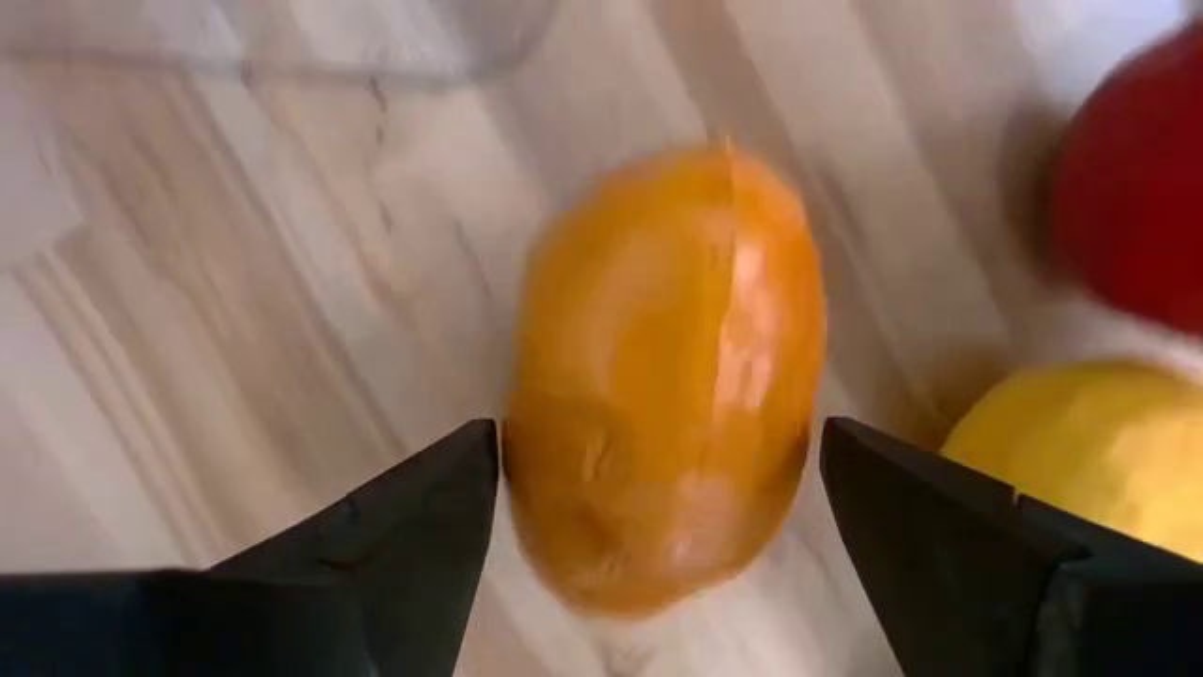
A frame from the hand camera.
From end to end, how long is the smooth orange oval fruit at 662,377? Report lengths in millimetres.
78 mm.
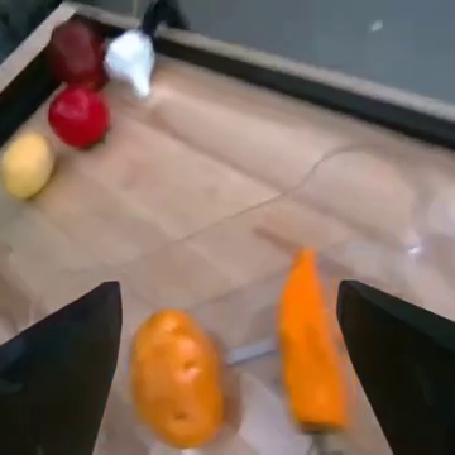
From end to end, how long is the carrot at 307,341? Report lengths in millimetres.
114 mm.
